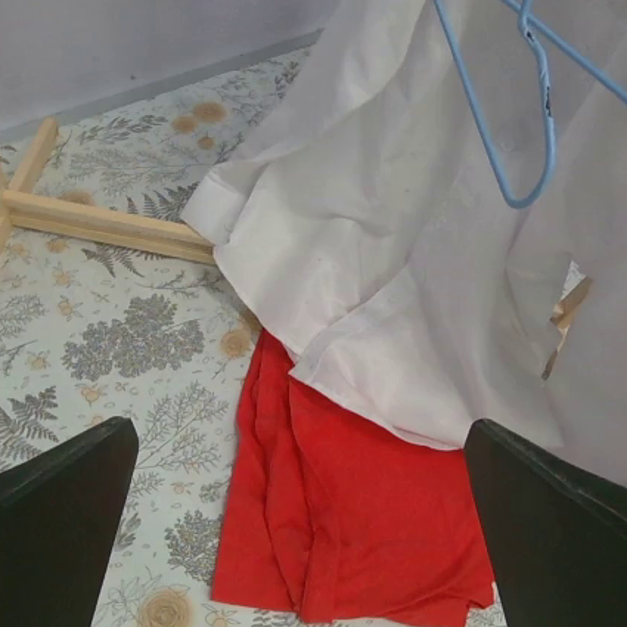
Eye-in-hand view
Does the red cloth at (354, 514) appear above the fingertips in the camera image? No
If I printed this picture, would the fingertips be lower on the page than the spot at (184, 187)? Yes
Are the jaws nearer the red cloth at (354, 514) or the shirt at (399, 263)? The red cloth
